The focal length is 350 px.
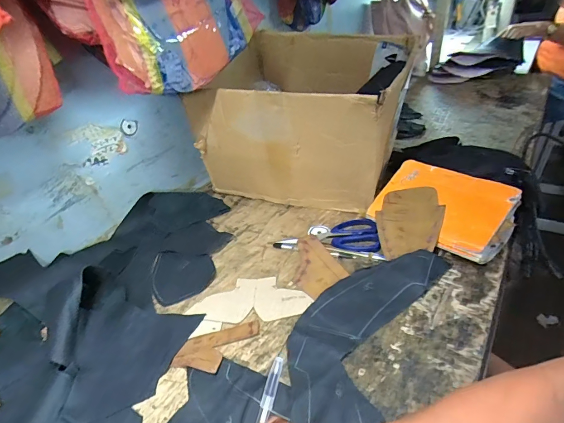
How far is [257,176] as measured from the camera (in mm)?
701

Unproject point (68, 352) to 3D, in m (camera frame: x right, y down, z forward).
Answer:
(-0.275, 0.181, 0.453)

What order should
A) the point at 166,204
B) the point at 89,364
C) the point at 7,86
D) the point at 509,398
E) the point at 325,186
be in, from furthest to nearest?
the point at 166,204 → the point at 325,186 → the point at 89,364 → the point at 7,86 → the point at 509,398

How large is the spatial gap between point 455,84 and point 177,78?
0.987 meters

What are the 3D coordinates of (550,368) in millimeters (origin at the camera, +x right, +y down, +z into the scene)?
(238, 139, 313)

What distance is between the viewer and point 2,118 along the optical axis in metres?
0.415

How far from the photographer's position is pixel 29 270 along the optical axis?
0.567m

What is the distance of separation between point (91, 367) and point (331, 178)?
0.455 m

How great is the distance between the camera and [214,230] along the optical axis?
678 mm

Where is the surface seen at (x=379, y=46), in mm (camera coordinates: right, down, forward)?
(211, -356, 761)

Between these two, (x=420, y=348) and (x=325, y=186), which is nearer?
(x=420, y=348)

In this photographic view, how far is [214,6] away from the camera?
55.2 cm

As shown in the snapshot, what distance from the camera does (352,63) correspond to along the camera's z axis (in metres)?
0.800

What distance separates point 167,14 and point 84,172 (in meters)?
0.300

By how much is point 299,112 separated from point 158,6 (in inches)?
9.71

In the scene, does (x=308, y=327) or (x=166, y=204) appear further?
(x=166, y=204)

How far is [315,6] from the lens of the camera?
0.893 metres

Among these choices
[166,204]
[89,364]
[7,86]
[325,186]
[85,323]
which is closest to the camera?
[7,86]

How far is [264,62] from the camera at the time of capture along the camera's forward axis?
847mm

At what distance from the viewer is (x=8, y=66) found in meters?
0.404

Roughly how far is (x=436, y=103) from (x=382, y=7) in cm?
44.2

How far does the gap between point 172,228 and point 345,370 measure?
41.5cm

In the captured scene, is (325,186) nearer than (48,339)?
No
